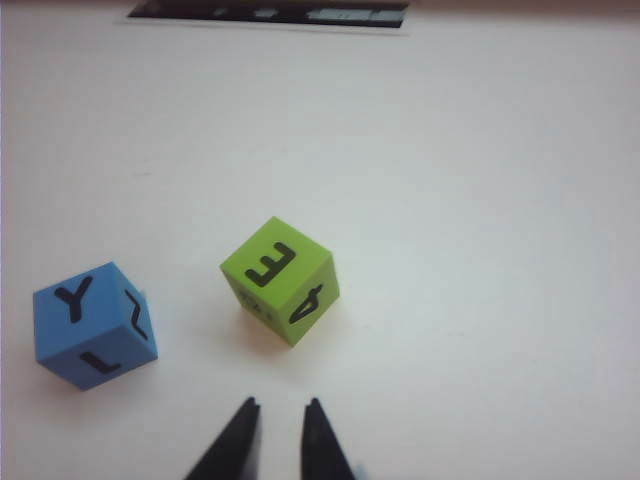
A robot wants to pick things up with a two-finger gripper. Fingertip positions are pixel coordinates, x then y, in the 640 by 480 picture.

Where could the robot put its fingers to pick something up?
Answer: [[49, 386], [147, 281]]

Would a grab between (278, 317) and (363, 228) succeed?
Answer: No

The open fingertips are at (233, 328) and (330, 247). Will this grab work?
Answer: Yes

